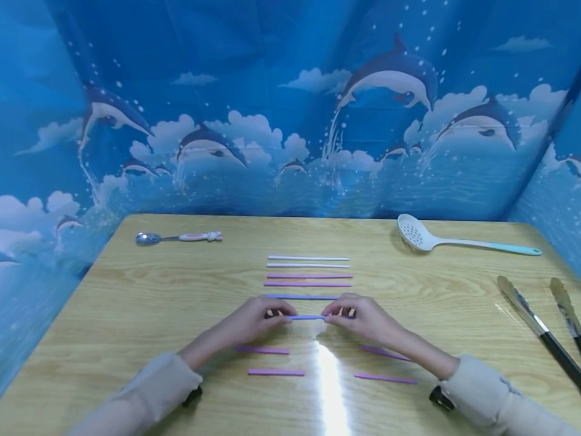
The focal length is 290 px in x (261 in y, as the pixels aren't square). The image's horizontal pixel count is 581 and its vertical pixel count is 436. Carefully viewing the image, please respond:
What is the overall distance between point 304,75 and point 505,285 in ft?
1.866

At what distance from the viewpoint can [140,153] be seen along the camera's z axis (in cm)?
63.0

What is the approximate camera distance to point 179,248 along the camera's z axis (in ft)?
2.082

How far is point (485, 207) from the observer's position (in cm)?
71.7

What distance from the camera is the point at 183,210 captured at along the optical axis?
29.03 inches

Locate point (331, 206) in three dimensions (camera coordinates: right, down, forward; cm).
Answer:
(9.9, -3.1, 69.6)

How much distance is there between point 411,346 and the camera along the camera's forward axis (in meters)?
0.387

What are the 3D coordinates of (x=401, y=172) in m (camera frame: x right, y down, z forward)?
(0.255, -0.115, 0.662)

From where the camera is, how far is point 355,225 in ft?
2.306

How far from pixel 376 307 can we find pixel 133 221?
0.588 meters

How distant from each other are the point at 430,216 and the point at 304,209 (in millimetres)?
328

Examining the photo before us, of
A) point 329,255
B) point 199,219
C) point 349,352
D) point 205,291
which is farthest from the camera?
point 199,219

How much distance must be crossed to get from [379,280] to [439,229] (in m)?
0.223

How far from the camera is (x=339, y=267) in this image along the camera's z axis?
0.598 m

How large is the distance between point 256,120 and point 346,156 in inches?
7.96

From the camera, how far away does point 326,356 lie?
0.465 meters

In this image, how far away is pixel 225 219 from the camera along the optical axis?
710 millimetres

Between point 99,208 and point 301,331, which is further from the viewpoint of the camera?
point 99,208

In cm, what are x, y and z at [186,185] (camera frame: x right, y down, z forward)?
(-24.9, -8.7, 68.3)

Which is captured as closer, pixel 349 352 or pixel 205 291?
pixel 349 352

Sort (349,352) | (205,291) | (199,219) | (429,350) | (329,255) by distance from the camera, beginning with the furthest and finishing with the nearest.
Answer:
(199,219) → (329,255) → (205,291) → (349,352) → (429,350)

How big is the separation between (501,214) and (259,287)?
2.124 ft

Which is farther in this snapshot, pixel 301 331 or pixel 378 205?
pixel 378 205
